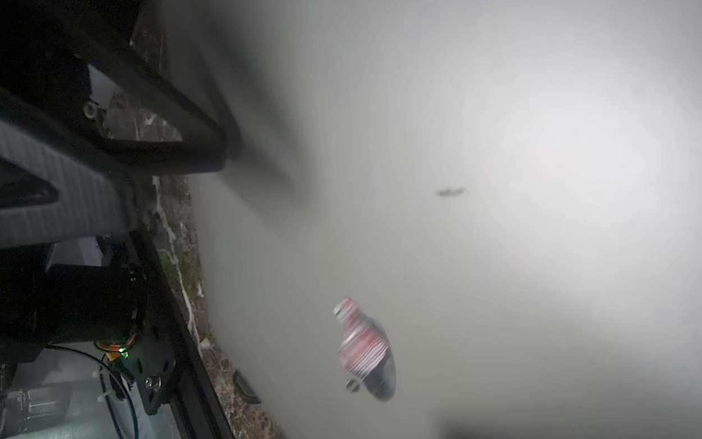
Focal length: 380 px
Question: How far does the camera sit from the dark apple logo at pixel column 366, row 354? (Unit: meters) No need to be exact.
Answer: 0.12 meters

Question: Distance of the surface at column 258, row 126 relative to the surface at column 363, row 279? (Unit: meters) No need to be exact.
Answer: 0.06 meters

Question: I'd like the distance from the camera to the surface at column 130, row 225. (Unit: meters) No need to be exact.
Answer: 0.11 meters

